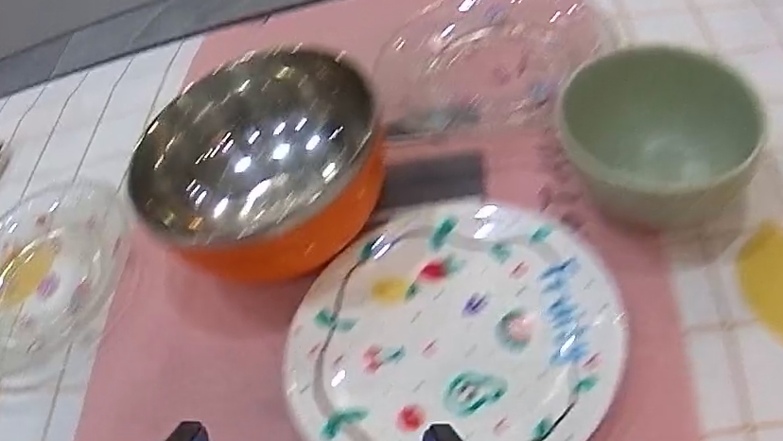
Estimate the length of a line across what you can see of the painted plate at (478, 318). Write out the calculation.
Actual size ≈ 14.6 cm
Edges: (286, 390), (621, 303)
Size in the image = √((621 - 286)² + (390 - 303)²) = 346 px
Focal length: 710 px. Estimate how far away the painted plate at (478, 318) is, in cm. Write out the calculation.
Distance = focal length × actual size / size in the image = 710 × 14.6 / 346 = 30.0 cm
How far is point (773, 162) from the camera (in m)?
0.298
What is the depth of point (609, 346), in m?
0.264
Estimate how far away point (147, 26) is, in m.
1.453
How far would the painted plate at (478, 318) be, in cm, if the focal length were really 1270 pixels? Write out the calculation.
Distance = focal length × actual size / size in the image = 1270 × 14.6 / 346 = 53.6 cm
